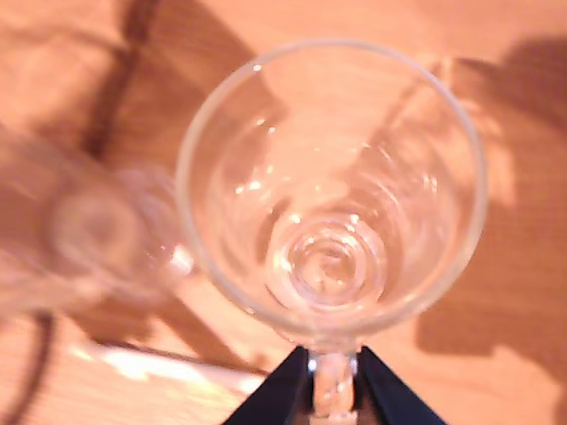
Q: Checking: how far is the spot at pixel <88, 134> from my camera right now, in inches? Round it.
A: 11 inches
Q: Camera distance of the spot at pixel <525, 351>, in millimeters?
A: 240 millimeters
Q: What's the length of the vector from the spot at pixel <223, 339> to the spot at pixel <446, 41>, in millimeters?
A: 159 millimeters
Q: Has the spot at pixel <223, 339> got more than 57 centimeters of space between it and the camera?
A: no
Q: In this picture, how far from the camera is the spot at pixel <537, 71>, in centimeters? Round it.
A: 25 centimeters
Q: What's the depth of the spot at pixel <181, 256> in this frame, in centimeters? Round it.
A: 27 centimeters
